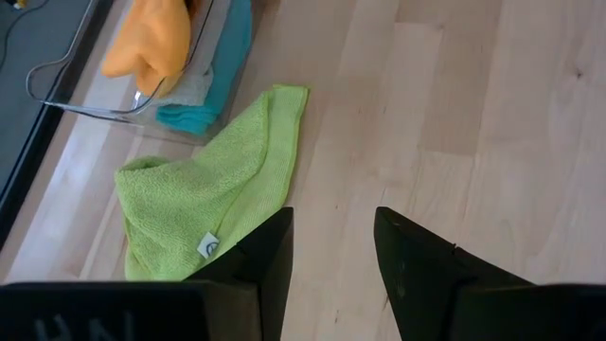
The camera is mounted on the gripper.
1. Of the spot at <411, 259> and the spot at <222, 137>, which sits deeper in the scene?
the spot at <222, 137>
